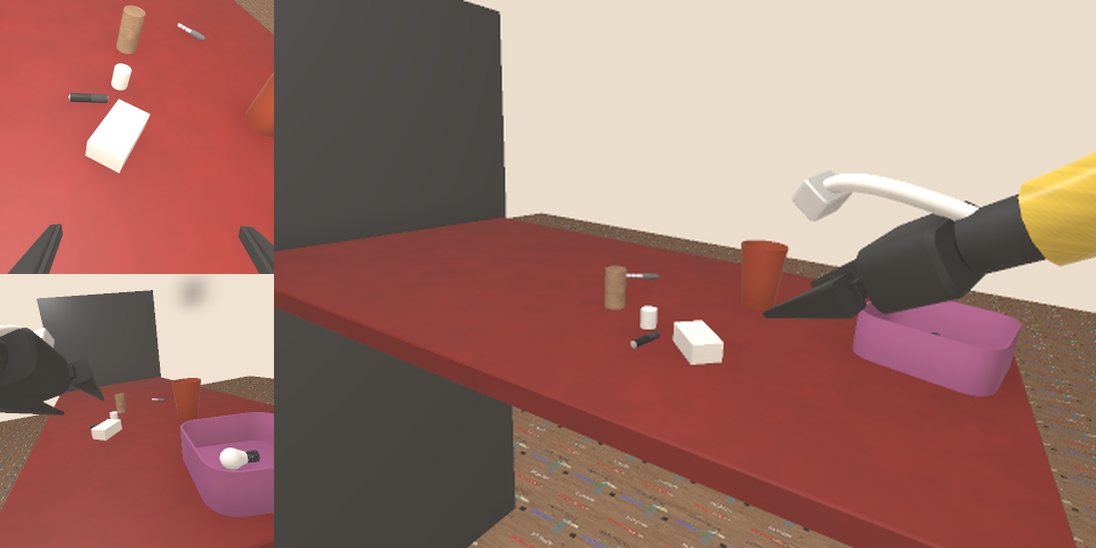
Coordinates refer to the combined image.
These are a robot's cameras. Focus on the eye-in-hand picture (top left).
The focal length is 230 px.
Query: What distance separates the battery located at (88, 97) from the camera in m?
Result: 0.266 meters
Query: Tell me the distance from the viewpoint to the spot at (101, 176). Report lengths in m.
Result: 0.221 meters
Query: depth of the plug located at (192, 32) relative to the box located at (117, 135), how much more
Report lengths in m.
Result: 0.209 meters
